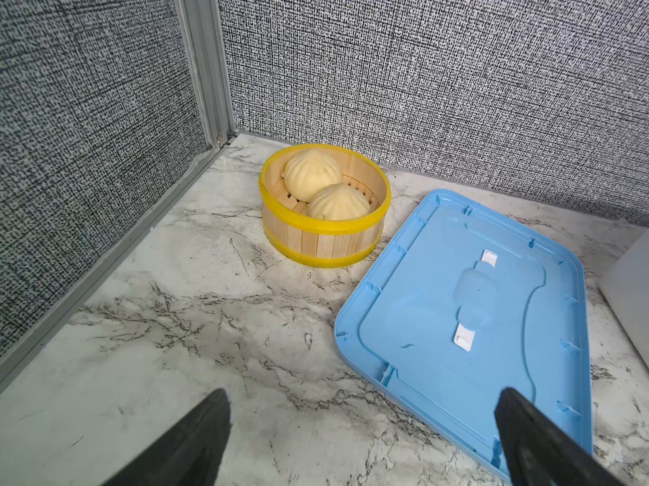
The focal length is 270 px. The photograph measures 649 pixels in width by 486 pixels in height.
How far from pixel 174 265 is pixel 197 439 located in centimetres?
26.8

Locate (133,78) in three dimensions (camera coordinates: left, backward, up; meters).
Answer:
(0.236, -0.386, 0.194)

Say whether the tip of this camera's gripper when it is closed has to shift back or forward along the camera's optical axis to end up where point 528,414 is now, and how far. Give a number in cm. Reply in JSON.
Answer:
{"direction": "back", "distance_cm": 2.3}

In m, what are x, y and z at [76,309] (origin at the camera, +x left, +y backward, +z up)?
(0.223, -0.282, -0.057)

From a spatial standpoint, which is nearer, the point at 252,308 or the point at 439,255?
the point at 252,308

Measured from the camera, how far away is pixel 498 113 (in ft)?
1.463

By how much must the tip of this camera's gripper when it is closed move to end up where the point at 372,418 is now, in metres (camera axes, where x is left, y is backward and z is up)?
(-0.029, -0.133, -0.087)

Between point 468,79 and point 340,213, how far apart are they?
34.2cm

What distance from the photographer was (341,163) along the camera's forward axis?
0.395 m

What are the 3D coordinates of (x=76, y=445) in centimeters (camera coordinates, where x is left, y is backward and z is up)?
(17.0, -21.2, -13.2)

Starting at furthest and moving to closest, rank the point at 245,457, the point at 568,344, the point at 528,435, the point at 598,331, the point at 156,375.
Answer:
the point at 598,331 → the point at 568,344 → the point at 156,375 → the point at 245,457 → the point at 528,435

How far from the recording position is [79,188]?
345mm

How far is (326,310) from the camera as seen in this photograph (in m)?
0.291

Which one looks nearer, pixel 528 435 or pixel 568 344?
pixel 528 435

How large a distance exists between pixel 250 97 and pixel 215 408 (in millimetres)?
539

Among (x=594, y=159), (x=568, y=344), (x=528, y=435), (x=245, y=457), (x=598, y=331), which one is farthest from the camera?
(x=594, y=159)

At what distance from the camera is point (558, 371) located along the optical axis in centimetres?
25.0

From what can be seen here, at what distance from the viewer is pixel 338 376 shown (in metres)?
0.247

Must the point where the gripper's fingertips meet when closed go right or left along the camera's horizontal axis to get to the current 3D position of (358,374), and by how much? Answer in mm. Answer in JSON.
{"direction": "right", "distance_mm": 20}

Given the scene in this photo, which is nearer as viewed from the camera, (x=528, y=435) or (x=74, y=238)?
(x=528, y=435)

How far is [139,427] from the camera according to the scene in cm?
21.9

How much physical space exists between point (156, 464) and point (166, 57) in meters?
0.502

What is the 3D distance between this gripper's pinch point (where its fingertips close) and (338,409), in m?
0.159

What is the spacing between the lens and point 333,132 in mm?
533

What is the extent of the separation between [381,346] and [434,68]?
0.422m

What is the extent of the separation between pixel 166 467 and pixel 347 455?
0.600 ft

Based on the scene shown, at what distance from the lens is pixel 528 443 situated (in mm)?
66
